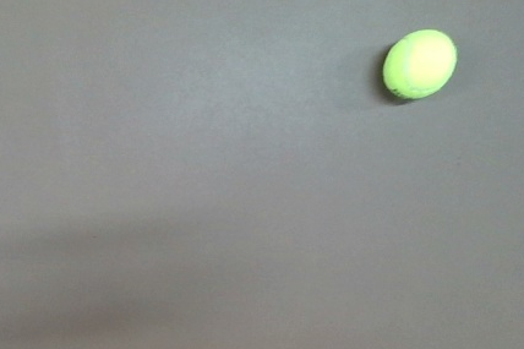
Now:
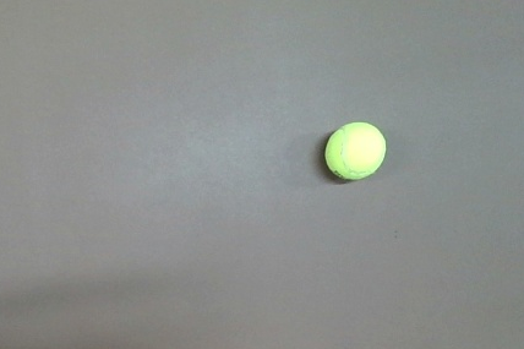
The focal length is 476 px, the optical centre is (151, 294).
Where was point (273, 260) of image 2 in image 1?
[320, 192]
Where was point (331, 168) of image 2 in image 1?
[389, 86]
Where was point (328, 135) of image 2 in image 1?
[388, 47]
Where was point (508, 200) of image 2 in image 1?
out of view
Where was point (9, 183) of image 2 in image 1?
[36, 113]
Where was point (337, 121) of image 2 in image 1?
[400, 30]
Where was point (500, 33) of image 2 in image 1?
out of view
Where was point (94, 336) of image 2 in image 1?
[130, 275]
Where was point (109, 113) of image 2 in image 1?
[142, 31]
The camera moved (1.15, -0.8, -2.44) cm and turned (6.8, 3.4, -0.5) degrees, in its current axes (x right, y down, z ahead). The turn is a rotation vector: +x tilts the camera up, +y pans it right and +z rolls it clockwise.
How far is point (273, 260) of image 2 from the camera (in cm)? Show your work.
Match in image 1: (320, 192)
Lens distortion: small
Without the rotation = (320, 192) rotated by (-6.8, -3.4, 0.5) degrees = (287, 253)
Parallax in x = 287 - 273 = 14 px
Pixels from centre = 287 - 151 = 136 px
Depth = (focal length * move right - pixels from centre * move ahead) / parallax = (476 * 1.15 - 136 * (-2.44)) / 14 = (547.4 - (-331.84)) / 14 = 879.24 / 14 = 62.8 cm
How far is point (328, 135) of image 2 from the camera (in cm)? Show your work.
Match in image 1: (388, 47)
Lens distortion: small
Without the rotation = (388, 47) rotated by (-6.8, -3.4, 0.5) degrees = (345, 122)
Parallax in x = 345 - 328 = 17 px
Pixels from centre = 345 - 151 = 194 px
Depth = (focal length * move right - pixels from centre * move ahead) / parallax = (476 * 1.15 - 194 * (-2.44)) / 17 = (547.4 - (-473.36)) / 17 = 1020.76 / 17 = 60.0 cm
